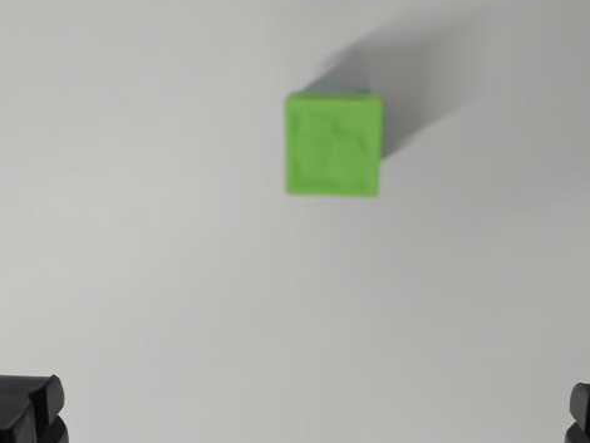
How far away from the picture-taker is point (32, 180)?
480 millimetres

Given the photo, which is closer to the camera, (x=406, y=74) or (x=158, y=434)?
(x=406, y=74)

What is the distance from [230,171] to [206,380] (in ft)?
0.573

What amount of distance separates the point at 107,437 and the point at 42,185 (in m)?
0.216

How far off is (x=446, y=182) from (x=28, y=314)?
338 mm

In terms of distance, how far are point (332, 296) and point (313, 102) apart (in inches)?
7.45

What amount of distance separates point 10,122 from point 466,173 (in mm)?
329

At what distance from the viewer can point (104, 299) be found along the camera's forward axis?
504 mm

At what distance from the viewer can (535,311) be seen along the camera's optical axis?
1.599 feet

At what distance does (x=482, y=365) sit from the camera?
0.503 meters

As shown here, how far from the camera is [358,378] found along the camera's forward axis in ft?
1.678

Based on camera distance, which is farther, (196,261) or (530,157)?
(196,261)

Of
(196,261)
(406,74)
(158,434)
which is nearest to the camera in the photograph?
(406,74)

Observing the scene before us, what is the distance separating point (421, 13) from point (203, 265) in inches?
9.52

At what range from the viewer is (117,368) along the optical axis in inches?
20.48

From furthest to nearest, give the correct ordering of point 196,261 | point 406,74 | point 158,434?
point 158,434 → point 196,261 → point 406,74

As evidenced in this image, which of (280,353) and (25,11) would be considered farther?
(280,353)

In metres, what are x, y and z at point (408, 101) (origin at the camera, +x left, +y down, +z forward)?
(-0.081, -0.085, 0.448)

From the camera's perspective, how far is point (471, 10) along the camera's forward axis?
430 millimetres

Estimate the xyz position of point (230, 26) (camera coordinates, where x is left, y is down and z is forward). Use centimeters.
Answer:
(4.4, -13.3, 44.2)

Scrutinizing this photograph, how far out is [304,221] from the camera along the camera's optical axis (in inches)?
18.78

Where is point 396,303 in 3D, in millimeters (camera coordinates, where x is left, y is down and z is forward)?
(-79, 64, 491)

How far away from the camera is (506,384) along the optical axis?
0.506m
